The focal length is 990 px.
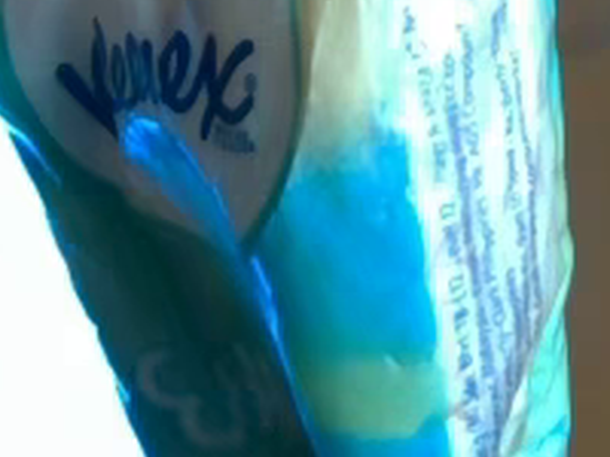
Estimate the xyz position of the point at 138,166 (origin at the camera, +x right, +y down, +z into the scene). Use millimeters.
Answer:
(-13, -5, 81)

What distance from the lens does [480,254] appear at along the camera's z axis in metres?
0.081

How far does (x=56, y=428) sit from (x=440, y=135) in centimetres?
8.0

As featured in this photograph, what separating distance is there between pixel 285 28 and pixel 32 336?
0.078 m

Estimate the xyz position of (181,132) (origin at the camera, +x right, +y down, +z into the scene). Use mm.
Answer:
(-9, -7, 76)

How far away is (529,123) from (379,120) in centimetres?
2.4

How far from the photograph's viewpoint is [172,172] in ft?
0.259

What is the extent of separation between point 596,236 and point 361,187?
0.186 meters

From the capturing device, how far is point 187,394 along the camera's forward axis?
94mm

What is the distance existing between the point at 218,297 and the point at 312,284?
14 mm

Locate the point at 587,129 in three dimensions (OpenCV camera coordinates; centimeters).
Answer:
(6.7, -2.3, 22.8)

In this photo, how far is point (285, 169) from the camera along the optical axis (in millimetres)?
71

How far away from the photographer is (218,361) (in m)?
0.089

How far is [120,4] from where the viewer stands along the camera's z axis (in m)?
0.077

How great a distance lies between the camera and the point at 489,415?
0.084 meters

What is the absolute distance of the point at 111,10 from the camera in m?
0.077

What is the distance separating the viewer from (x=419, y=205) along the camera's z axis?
7.2 cm

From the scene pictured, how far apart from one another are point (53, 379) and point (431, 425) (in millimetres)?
73
